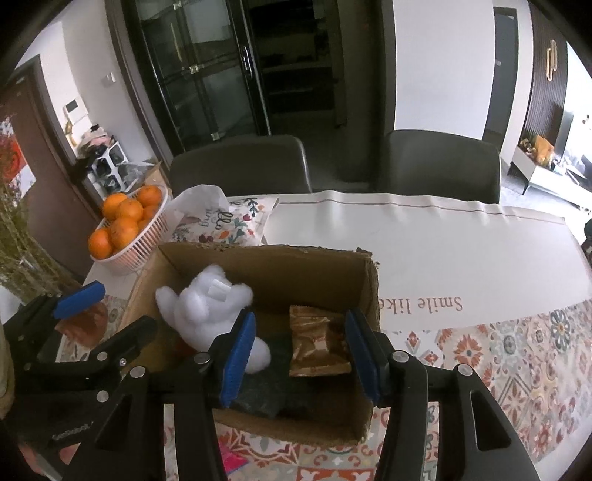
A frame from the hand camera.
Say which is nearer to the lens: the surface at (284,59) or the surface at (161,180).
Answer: Should be the surface at (161,180).
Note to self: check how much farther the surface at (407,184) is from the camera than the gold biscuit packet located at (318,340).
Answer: The gap is 23.7 centimetres.
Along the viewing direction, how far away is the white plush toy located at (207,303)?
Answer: Maybe 18.7 centimetres.
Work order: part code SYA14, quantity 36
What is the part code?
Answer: SYA14
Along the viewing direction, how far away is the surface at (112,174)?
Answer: That's 117.5 centimetres.
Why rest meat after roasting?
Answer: Resting lets the juices settle, so less is lost when the meat is cut.
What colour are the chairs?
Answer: The chairs are dark grey or black.
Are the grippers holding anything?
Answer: No, the grippers don't appear to be holding anything, though they reach over the box.
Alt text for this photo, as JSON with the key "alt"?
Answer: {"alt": "Black robot grippers with blue tips at an open cardboard box on a dining table, with a basket of round fruit nearby"}
